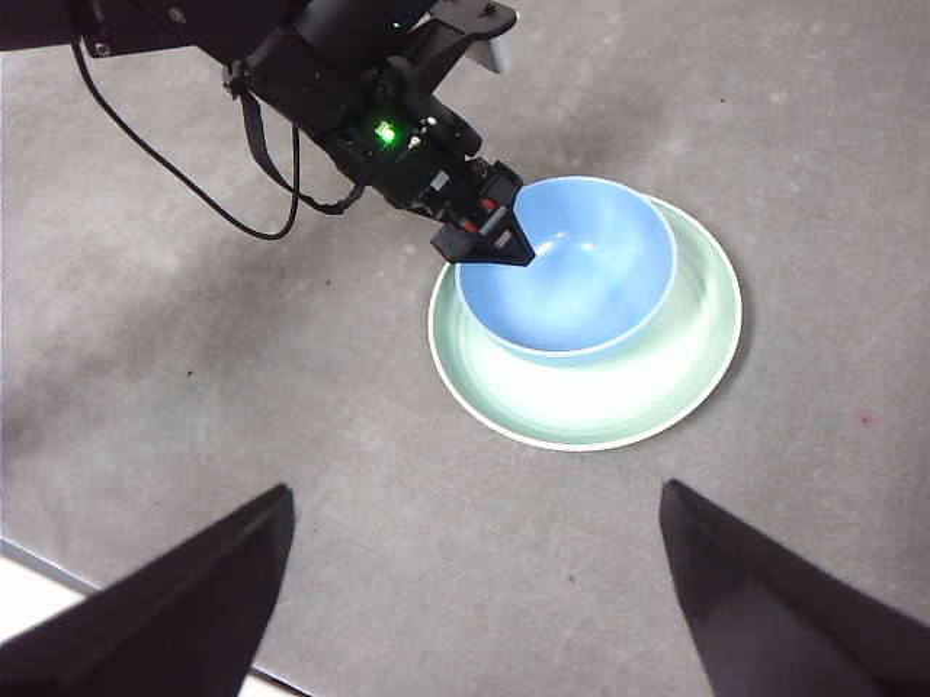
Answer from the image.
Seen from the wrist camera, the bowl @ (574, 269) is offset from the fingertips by three inches to the right.
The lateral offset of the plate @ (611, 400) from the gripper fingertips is three inches to the right.
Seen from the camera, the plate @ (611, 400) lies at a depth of sixteen inches.
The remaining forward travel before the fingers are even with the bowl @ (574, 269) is fourteen inches.
